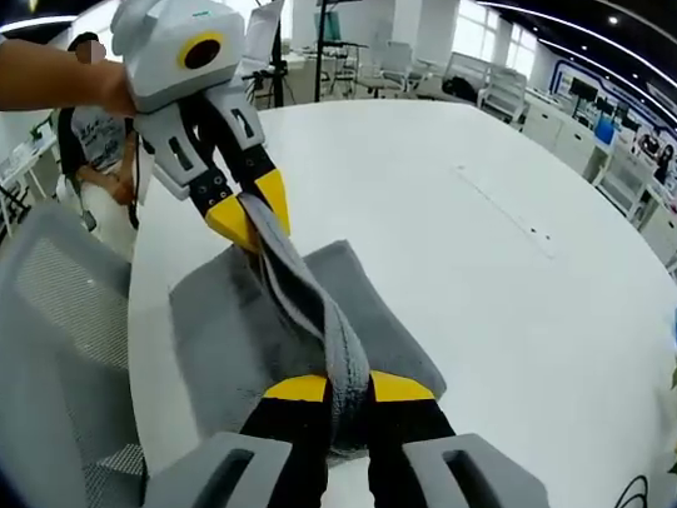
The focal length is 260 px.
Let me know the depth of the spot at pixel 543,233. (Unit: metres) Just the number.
0.368

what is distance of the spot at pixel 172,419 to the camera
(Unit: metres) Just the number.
0.174

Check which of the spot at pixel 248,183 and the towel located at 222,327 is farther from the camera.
towel located at 222,327

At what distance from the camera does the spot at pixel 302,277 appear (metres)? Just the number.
0.142

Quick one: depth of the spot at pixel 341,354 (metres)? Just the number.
0.106

